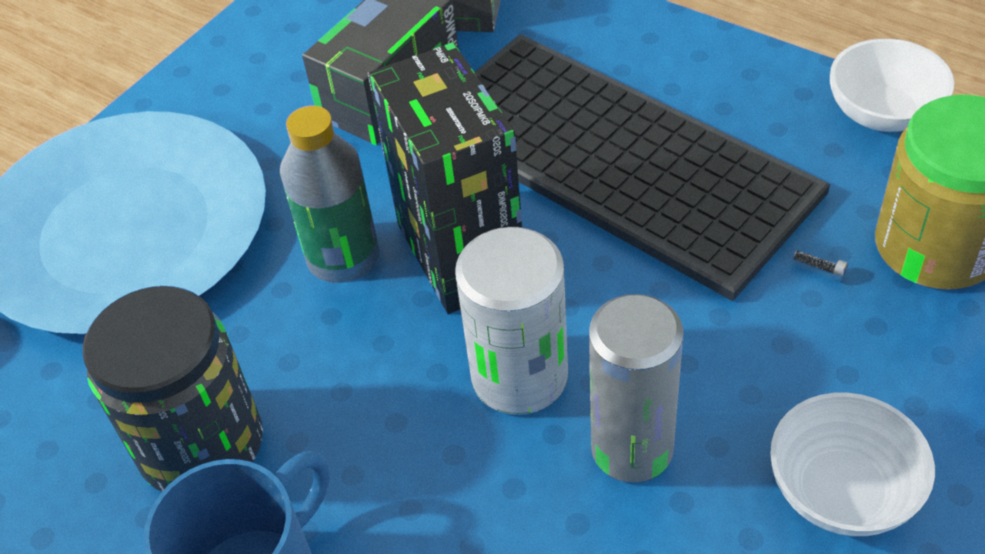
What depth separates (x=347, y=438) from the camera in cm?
81.2

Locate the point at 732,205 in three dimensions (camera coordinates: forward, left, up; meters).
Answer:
(0.901, -0.178, 0.053)

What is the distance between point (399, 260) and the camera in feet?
2.981

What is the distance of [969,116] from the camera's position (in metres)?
0.803

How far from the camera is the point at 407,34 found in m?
0.965

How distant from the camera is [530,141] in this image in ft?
3.130

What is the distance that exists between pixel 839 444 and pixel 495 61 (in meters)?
0.439

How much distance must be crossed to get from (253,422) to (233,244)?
0.172 metres

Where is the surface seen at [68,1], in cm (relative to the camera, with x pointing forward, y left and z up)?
(221.7, 77.5, 50.4)

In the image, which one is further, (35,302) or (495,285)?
(35,302)

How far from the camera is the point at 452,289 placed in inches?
33.62

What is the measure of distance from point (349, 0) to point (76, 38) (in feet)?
3.972

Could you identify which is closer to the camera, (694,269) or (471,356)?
(471,356)

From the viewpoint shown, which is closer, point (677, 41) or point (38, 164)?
point (38, 164)

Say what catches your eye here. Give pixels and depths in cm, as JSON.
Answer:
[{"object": "plate", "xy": [123, 215], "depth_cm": 95.3}, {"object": "bowl", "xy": [887, 82], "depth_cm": 98.4}]

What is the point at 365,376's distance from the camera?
0.843 meters

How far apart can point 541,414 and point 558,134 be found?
251 millimetres

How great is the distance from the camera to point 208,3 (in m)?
2.183
